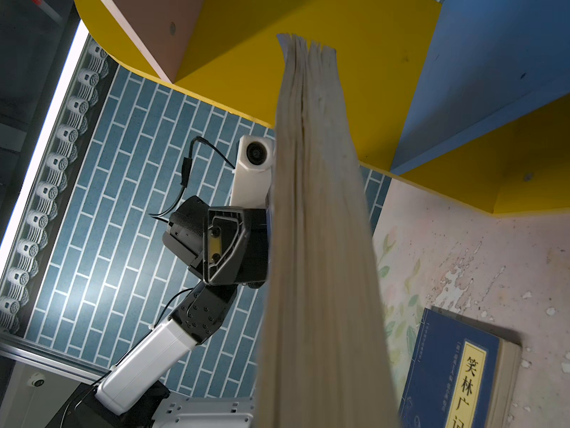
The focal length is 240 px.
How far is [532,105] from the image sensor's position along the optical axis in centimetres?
11.9

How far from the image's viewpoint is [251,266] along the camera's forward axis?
0.212 metres

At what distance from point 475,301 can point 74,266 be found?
904mm

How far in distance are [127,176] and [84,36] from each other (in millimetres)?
376

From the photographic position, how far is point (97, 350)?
682mm

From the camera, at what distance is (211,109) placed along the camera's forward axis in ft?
2.312

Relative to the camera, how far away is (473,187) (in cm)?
27.2

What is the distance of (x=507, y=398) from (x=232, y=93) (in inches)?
14.99

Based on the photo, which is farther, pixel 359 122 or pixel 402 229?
pixel 402 229

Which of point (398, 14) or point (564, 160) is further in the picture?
point (398, 14)

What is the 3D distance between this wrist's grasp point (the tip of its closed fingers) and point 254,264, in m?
0.126

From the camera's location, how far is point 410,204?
1.618 ft

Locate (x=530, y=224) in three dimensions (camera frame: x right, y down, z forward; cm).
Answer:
(25.0, 1.0, 23.3)

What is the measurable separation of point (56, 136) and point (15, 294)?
41.8 centimetres

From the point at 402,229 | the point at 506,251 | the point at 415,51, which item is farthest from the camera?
the point at 402,229

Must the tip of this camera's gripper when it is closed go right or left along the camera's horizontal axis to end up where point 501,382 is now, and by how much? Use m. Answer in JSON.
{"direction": "right", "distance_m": 0.188}

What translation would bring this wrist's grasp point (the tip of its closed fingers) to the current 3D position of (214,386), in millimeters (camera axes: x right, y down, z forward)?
(-202, 404, 583)

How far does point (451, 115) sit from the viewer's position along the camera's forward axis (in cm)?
18.1

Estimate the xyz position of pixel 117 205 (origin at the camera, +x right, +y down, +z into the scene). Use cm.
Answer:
(-46.4, -2.0, 69.3)

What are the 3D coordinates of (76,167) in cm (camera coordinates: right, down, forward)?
(-57.3, -11.9, 69.7)

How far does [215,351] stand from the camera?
0.678 m

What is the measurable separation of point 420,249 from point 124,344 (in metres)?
0.790

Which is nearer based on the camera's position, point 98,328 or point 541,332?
point 541,332

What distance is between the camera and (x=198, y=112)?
70.4cm

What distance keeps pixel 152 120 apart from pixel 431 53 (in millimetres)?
692

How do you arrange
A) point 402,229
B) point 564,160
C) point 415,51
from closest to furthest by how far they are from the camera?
point 564,160
point 415,51
point 402,229

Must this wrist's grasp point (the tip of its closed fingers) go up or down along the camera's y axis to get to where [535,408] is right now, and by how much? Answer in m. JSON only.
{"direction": "down", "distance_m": 0.091}
